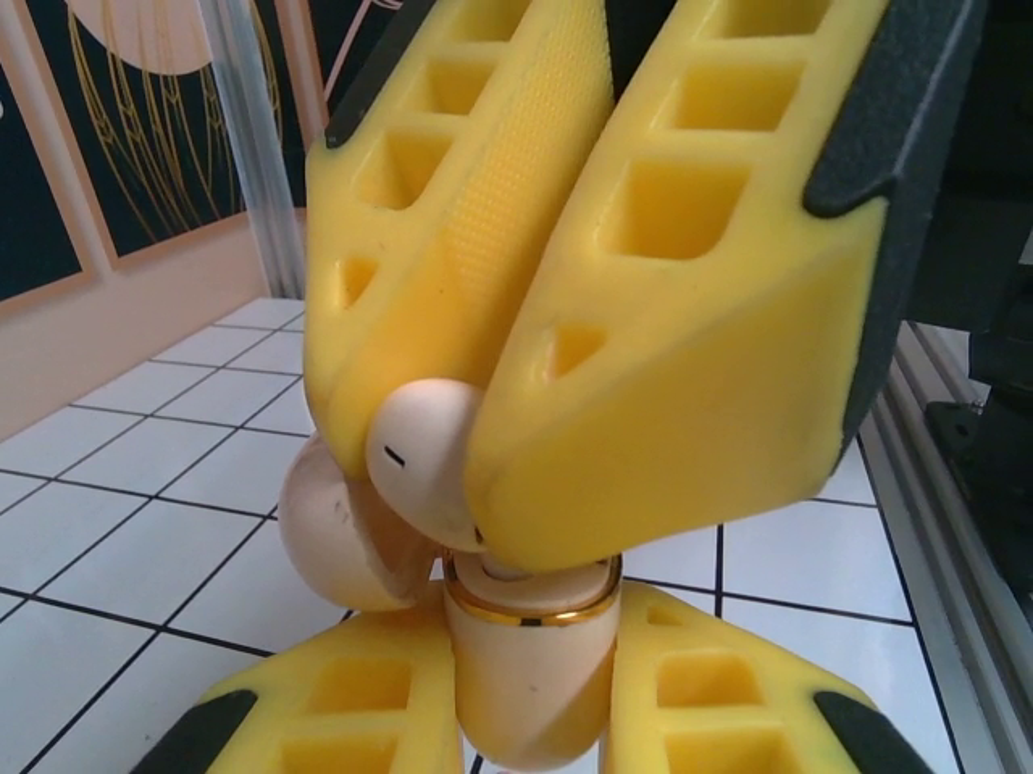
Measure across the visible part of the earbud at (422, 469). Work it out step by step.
Actual size ≈ 1.5 cm
Opposite edges: (421, 381), (424, 534)
Size in the image = √((424 - 421)² + (534 - 381)²) = 153 px
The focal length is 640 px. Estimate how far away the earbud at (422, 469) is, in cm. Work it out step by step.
Distance = focal length · actual size / size in the image = 640 · 1.5 / 153 = 6.3 cm
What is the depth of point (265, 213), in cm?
83.5
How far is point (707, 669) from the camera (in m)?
0.069
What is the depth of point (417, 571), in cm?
7.4
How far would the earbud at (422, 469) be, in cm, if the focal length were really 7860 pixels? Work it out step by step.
Distance = focal length · actual size / size in the image = 7860 · 1.5 / 153 = 77.1 cm
